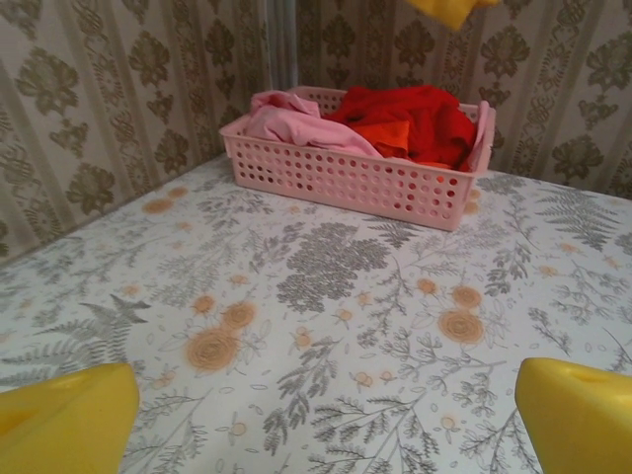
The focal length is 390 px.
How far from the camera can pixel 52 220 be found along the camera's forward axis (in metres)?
0.480

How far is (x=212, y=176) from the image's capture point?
0.589 metres

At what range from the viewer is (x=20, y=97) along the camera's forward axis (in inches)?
16.30

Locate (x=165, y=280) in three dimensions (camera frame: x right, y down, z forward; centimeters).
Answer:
(-15.9, 4.5, 39.6)

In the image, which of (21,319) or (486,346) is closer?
(486,346)

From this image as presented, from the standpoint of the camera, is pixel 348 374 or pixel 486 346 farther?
pixel 486 346

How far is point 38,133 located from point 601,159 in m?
0.756

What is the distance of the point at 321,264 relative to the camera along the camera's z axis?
41.8cm

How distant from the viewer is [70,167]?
1.574 feet

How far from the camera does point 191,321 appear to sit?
35.2 centimetres

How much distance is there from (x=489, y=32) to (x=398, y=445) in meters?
0.569

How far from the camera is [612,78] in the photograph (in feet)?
1.681

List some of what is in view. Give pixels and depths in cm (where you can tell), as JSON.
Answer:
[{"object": "lifted shirt", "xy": [448, 8]}, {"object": "basket", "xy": [346, 179], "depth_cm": 48.3}, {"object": "flowered table", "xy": [326, 297], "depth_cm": 37.5}]

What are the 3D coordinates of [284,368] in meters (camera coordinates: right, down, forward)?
(-0.028, 0.106, 0.310)

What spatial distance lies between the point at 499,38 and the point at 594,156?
0.746ft

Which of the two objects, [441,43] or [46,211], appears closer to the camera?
[46,211]

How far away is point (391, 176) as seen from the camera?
17.89 inches

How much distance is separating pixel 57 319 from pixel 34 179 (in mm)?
197
